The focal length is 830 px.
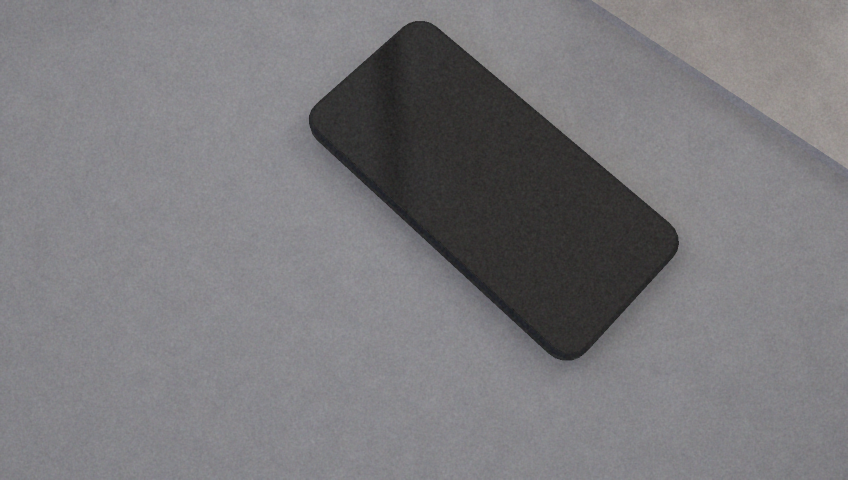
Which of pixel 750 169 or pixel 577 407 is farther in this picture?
pixel 750 169

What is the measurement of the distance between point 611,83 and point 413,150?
0.316ft

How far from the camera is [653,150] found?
363mm

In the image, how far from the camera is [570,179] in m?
0.349

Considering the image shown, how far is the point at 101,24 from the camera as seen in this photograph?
1.248 ft

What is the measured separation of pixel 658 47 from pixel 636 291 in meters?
0.116

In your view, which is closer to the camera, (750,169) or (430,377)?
(430,377)

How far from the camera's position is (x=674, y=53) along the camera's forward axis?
37.1 centimetres

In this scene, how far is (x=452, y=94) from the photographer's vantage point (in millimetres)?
361

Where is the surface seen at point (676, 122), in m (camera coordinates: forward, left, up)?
(0.367, -0.111, 0.052)

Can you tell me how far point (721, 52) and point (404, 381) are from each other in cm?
20.2

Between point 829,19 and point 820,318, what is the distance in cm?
13.9

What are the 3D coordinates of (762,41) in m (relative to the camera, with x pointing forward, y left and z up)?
(0.373, -0.152, 0.089)

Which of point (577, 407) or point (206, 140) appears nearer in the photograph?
point (577, 407)

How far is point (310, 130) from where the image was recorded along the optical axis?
1.196 ft

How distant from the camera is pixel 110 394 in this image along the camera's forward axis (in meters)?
0.328

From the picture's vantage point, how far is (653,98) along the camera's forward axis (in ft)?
1.217
